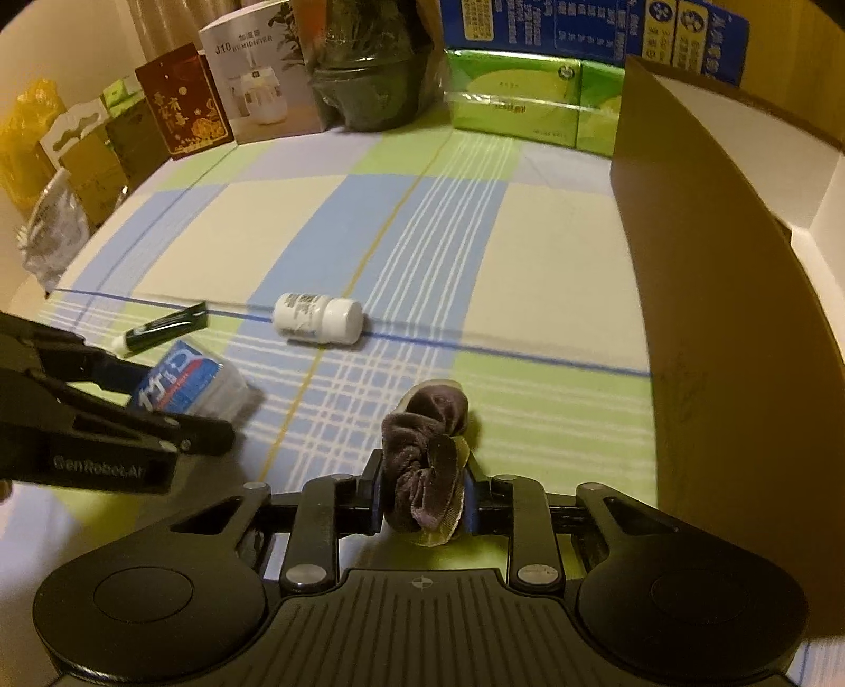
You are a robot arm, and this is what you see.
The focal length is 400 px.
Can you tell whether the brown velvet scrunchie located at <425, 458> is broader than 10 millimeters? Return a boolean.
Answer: True
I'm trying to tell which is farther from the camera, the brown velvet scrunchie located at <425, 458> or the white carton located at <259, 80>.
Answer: The white carton is the more distant one.
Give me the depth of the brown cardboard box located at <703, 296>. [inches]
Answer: The depth is 5.1 inches.
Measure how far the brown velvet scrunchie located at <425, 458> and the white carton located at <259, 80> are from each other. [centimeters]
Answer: Roughly 46.8 centimeters in a straight line.
